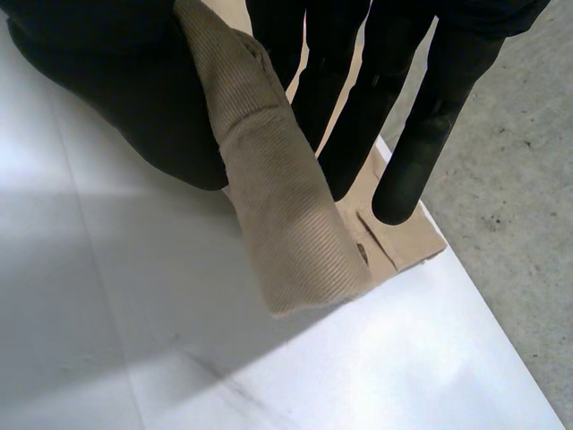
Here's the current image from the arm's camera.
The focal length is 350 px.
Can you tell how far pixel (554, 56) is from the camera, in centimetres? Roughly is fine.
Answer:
48
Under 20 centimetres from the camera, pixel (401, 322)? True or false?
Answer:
false
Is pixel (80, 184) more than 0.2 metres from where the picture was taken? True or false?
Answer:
false
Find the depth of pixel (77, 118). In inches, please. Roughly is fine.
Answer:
6
